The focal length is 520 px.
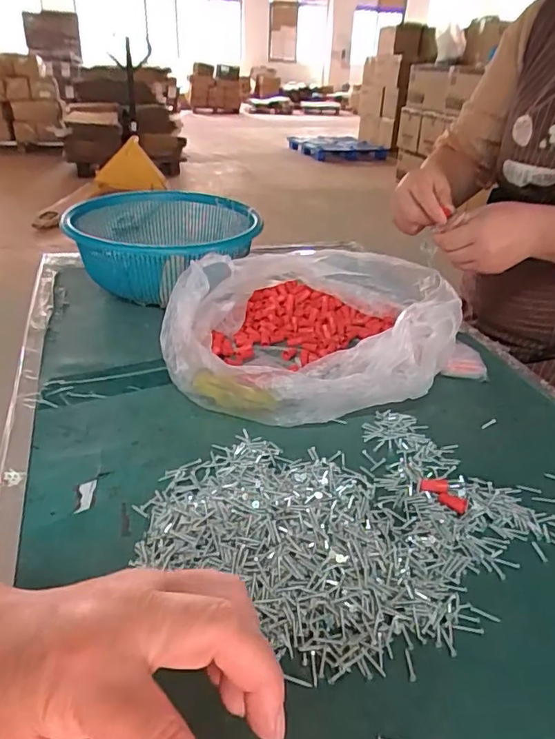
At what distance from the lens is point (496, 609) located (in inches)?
14.56

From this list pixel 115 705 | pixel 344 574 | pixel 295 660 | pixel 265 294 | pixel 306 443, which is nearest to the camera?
pixel 115 705

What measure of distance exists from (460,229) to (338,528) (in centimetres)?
42.1

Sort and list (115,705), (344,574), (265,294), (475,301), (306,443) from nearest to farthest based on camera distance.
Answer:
(115,705) → (344,574) → (306,443) → (265,294) → (475,301)

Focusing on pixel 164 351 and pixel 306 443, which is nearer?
pixel 306 443

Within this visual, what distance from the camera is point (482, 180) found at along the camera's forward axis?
95.9cm

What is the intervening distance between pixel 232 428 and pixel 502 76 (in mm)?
735

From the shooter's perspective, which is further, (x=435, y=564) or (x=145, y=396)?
(x=145, y=396)

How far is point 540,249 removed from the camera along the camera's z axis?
2.093 feet

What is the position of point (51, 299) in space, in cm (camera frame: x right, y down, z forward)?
(-34.1, -10.6, 79.0)

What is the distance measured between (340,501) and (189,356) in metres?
0.22

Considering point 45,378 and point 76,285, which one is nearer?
point 45,378

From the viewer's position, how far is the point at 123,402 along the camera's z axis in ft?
1.86

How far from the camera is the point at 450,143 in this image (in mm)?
915

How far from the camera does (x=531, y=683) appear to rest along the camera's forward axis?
0.33m

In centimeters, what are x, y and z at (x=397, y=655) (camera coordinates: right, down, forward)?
(7.7, 18.3, 33.6)

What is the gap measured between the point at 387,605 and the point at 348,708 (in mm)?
71

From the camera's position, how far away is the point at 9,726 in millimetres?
179

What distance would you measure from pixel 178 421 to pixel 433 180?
47.2 cm

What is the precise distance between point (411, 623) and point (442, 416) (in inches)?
10.81

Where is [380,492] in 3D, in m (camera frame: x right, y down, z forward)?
(0.091, 0.109, 0.464)

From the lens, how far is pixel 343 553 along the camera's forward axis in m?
0.38

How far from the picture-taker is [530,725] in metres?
0.30
